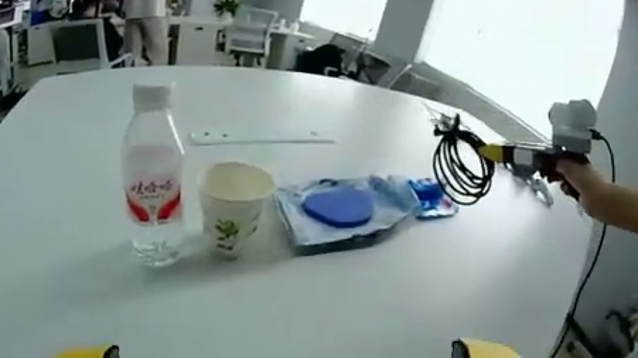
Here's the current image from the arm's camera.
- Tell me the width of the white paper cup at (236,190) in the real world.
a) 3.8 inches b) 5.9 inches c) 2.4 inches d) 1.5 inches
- c)
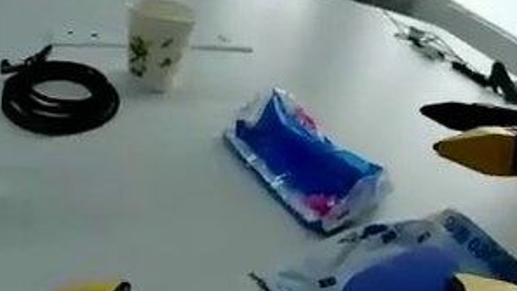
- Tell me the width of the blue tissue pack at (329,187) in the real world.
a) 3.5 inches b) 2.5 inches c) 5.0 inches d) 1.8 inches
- b)
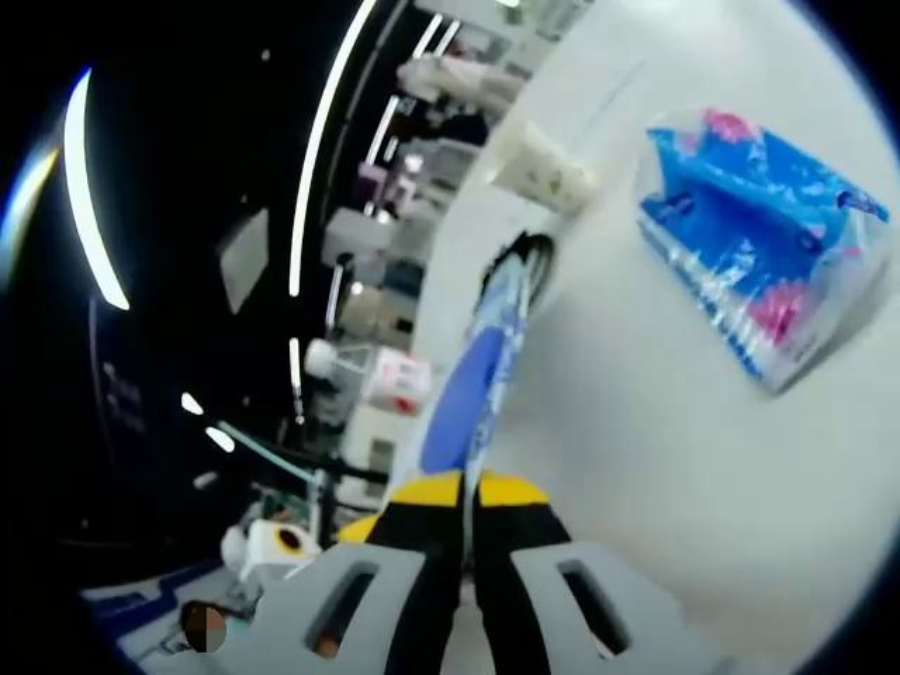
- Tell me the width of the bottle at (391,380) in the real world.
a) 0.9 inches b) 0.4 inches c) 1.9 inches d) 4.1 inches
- c)
